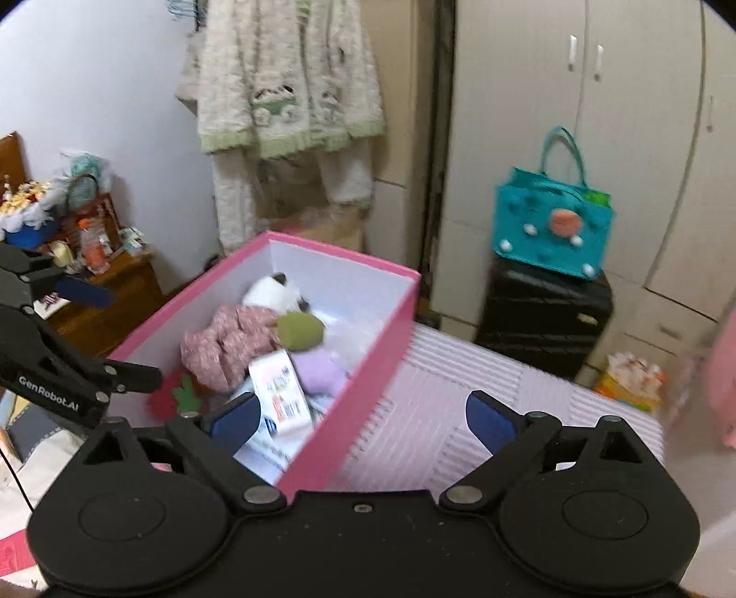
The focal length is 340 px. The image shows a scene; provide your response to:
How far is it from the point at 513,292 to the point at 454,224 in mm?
330

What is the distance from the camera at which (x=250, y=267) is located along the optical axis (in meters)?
0.411

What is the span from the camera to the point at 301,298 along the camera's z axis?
1.356ft

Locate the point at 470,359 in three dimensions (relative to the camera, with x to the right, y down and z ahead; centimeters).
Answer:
(13.6, 4.9, 41.1)

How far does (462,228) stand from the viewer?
102.1cm

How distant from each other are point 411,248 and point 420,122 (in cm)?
51.2

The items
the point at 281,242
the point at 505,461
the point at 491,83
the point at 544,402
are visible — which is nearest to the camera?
the point at 505,461

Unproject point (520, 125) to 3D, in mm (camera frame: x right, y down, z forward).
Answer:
(429, -522, 742)

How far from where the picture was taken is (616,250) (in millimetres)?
789

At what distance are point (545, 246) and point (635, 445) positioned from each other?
0.816 meters

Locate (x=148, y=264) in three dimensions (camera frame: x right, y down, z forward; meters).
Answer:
(-0.669, -0.173, 0.919)

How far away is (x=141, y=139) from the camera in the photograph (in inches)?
38.94

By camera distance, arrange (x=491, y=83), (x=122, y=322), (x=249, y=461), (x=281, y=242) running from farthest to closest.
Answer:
(x=122, y=322) → (x=491, y=83) → (x=281, y=242) → (x=249, y=461)

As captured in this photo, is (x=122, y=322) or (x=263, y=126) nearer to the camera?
(x=263, y=126)

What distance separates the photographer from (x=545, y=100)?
663 millimetres

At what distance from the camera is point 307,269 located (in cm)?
42.3

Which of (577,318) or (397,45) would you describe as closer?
(577,318)

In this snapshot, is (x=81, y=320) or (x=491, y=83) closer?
(x=491, y=83)

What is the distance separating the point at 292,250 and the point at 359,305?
0.358 feet

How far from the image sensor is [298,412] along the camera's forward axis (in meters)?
0.303

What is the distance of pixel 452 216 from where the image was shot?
1.015 meters

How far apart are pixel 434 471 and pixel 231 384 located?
221 millimetres

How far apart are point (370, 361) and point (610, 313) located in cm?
75.9
